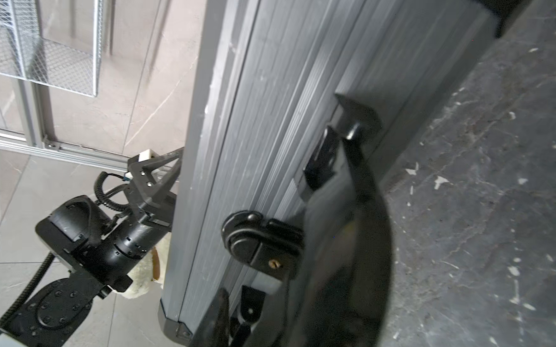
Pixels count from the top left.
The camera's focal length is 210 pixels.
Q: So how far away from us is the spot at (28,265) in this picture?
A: 43.7 centimetres
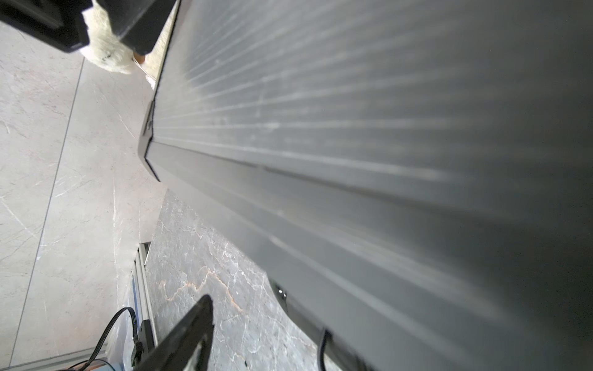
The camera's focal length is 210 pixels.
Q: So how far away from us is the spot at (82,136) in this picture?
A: 41.0 centimetres
